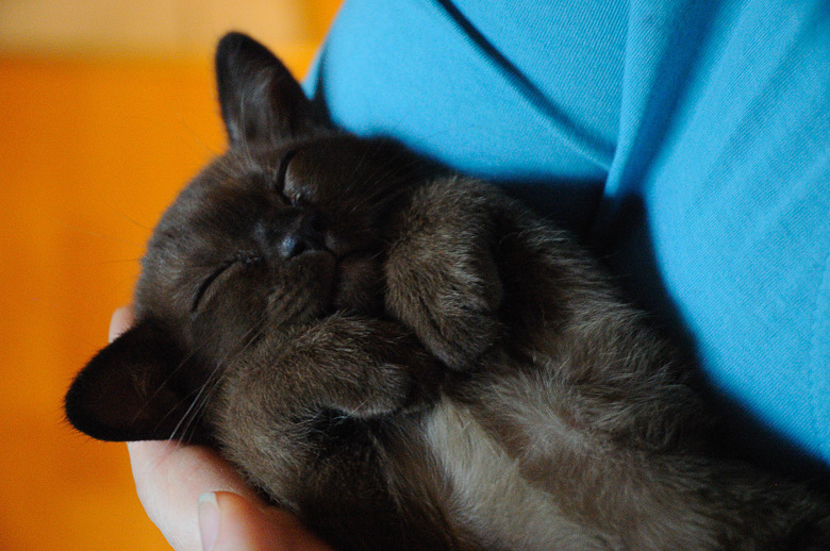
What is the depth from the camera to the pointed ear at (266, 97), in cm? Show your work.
Edges: (236, 31), (264, 144)
True size across the line of sight ~ 3.1 cm
Apparent size = sqrt((264 - 236)**2 + (144 - 31)**2) = 116 px
Focal length ~ 2410 px
Distance = focal length * true size / apparent size = 2410 * 3.1 / 116 = 64.4 cm
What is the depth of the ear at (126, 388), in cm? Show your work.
Edges: (66, 416), (198, 416)
True size across the line of sight ~ 3.5 cm
Apparent size = 198 - 66 = 132 px
Distance = focal length * true size / apparent size = 2410 * 3.5 / 132 = 63.9 cm
